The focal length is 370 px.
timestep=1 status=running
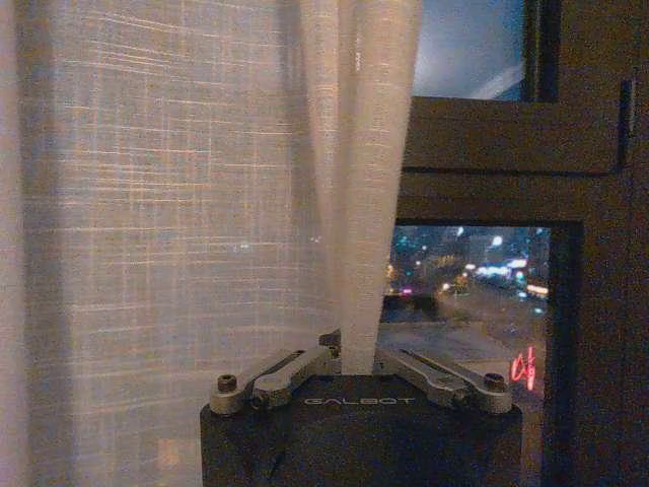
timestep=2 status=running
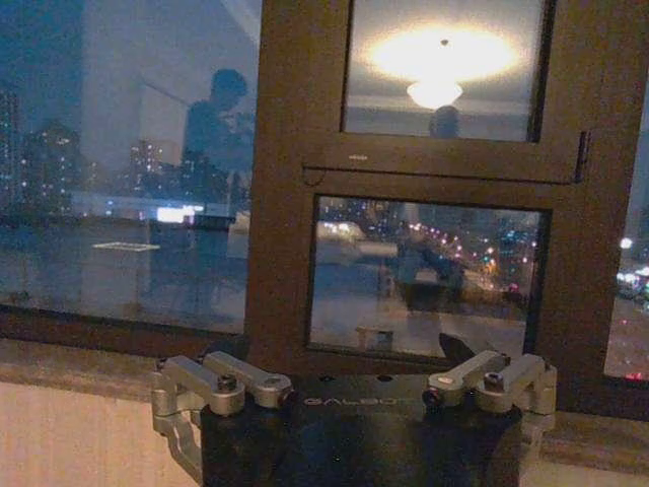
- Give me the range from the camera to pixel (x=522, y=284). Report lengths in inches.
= 26.2
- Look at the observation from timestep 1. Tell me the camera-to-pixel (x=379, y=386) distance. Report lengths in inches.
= 7.3
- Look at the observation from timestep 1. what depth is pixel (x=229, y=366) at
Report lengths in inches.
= 13.2
